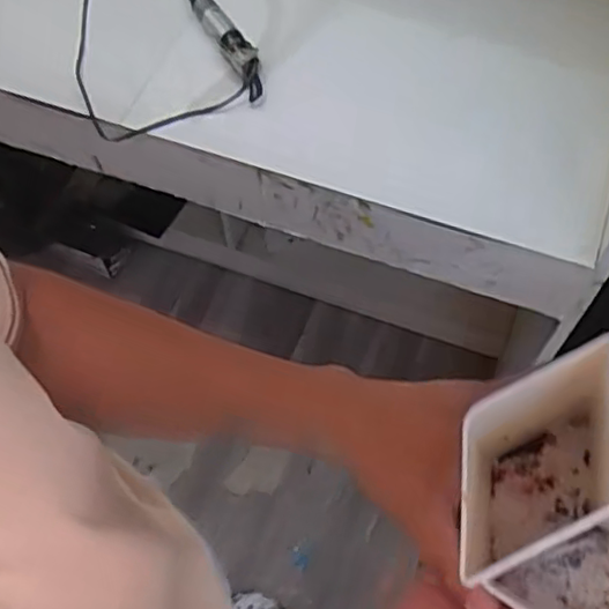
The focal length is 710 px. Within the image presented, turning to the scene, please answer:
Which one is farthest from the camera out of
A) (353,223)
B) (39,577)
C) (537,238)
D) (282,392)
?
(537,238)

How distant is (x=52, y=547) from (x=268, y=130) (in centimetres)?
91.9

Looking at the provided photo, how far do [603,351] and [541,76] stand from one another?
2.586 ft

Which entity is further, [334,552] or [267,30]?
[334,552]

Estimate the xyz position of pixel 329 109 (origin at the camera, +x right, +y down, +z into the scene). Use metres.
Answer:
(0.039, -0.292, 1.090)

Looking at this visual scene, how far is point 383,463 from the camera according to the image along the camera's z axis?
36.3 centimetres

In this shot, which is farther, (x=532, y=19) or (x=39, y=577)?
(x=532, y=19)

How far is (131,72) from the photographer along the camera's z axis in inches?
44.21

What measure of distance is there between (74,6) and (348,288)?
0.746 m

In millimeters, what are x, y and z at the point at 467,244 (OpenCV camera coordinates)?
(192, -70, 835)

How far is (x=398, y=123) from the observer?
106.2 centimetres

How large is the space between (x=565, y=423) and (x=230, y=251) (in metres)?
1.294

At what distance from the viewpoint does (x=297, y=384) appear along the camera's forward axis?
0.409 metres

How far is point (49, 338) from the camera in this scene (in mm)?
441

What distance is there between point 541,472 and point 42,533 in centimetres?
22.6

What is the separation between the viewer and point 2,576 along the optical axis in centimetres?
24.1

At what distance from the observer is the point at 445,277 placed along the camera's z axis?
916 mm

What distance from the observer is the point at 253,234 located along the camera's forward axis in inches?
60.36

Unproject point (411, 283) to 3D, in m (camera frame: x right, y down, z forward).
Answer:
(0.218, -0.041, 1.437)

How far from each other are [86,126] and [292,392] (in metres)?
0.605

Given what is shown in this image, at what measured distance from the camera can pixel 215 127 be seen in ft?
3.652

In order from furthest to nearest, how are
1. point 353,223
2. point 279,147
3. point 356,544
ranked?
1. point 356,544
2. point 279,147
3. point 353,223

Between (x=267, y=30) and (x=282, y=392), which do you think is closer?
(x=282, y=392)
